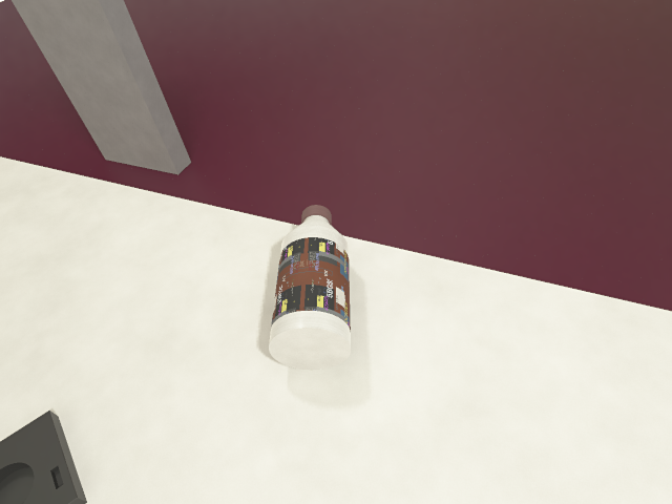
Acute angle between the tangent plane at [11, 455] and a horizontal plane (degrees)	0
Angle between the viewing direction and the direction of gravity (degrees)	43
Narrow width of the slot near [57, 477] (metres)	0.005
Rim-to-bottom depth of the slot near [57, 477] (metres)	0.005
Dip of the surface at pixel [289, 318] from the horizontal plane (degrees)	22
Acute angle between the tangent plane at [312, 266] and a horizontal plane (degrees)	7
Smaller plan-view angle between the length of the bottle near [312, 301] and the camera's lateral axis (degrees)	90
